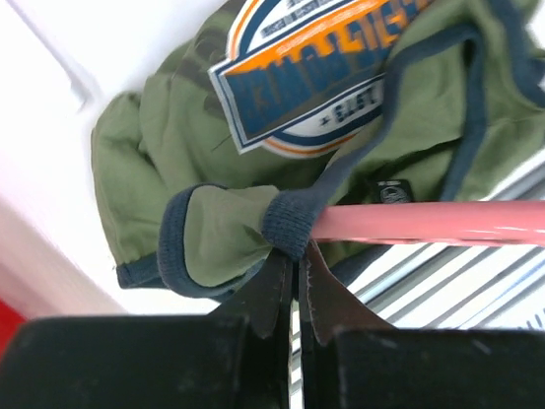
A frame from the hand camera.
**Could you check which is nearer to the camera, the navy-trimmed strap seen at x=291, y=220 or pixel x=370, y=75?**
the navy-trimmed strap seen at x=291, y=220

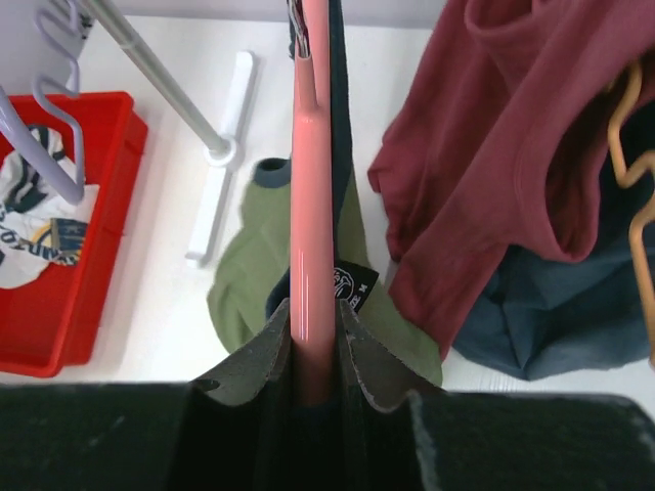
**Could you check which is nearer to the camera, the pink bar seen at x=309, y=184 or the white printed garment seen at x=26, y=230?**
the pink bar

